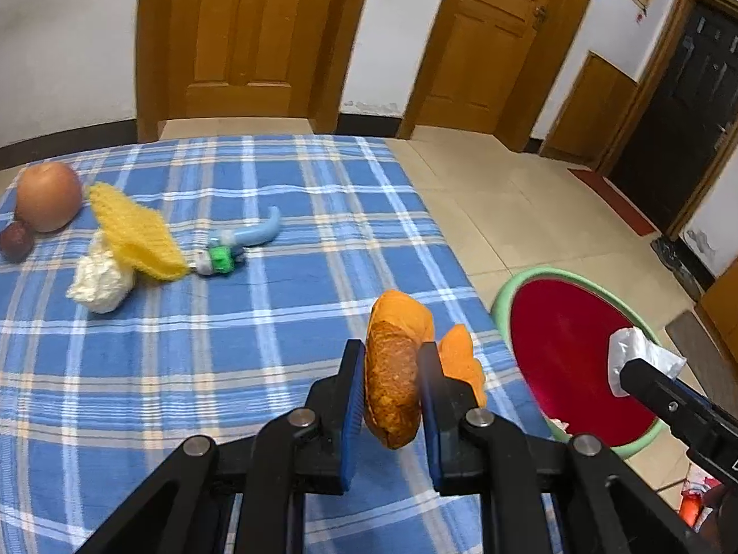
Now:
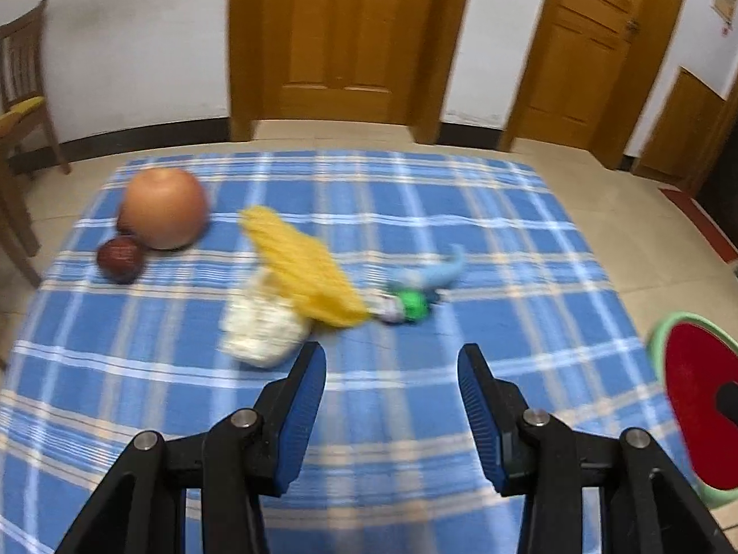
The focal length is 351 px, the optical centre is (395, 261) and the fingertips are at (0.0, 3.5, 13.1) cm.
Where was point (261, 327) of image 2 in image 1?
[94, 277]
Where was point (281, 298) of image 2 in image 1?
[106, 251]
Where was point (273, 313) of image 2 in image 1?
[103, 264]
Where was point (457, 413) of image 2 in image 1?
[252, 352]
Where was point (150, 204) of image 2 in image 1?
[34, 193]
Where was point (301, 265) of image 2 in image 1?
[122, 224]
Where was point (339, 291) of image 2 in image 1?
[157, 247]
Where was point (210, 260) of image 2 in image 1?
[78, 237]
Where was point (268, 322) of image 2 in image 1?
[98, 273]
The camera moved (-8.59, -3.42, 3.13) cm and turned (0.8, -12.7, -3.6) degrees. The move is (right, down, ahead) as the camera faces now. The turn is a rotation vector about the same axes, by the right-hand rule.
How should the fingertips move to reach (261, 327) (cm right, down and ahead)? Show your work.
Match in image 1: (94, 277)
Lens distortion: too large to triangulate
Depth ≈ 17.2 cm
Right of the camera ≈ -7.0 cm
Down from the camera ≈ 3.5 cm
From the fingertips = (right, down, depth) − fingertips = (-7.0, 3.5, 17.2) − (0.0, 3.5, 13.1) = (-7.0, 0.0, 4.1) cm
Would the fingertips close on that exact spot? no
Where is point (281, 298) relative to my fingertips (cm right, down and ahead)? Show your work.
Match in image 1: (106, 251)
Lens distortion: too large to triangulate
Depth ≈ 17.9 cm
Right of the camera ≈ -6.1 cm
Down from the camera ≈ 1.9 cm
From the fingertips = (right, down, depth) − fingertips = (-6.1, 1.9, 17.9) − (0.0, 3.5, 13.1) = (-6.1, -1.6, 4.8) cm
Would the fingertips close on that exact spot? no
